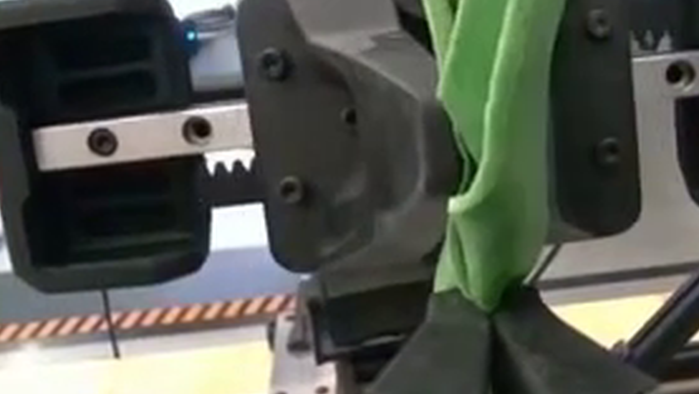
The vector from the surface at x=511, y=241 to the surface at x=508, y=13 has a length of three centimetres.
The camera sees the surface at x=511, y=241 at a depth of ten centimetres.
Of the surface at x=662, y=56 and the surface at x=488, y=152, the more distant from the viewpoint is the surface at x=662, y=56.
The camera is separated from the surface at x=316, y=1 by fifteen centimetres.
From where the picture was taken, the surface at x=687, y=142 is about seventeen centimetres away.
The depth of the surface at x=165, y=180 exceeds that of the surface at x=508, y=13 by nine centimetres.
Straight-line distance, the surface at x=488, y=152 to the surface at x=687, y=142: ten centimetres.
